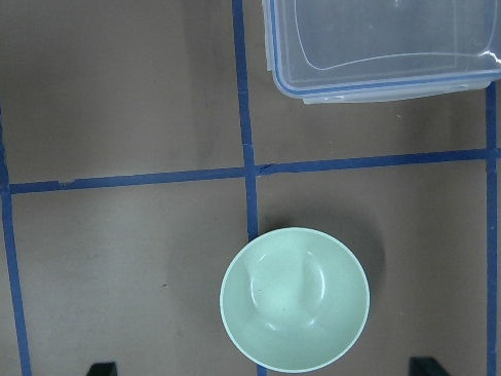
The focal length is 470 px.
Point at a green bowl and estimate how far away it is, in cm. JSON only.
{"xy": [295, 290], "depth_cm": 47.9}
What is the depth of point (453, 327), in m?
0.49
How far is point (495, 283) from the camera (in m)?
0.48
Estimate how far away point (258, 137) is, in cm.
46.5
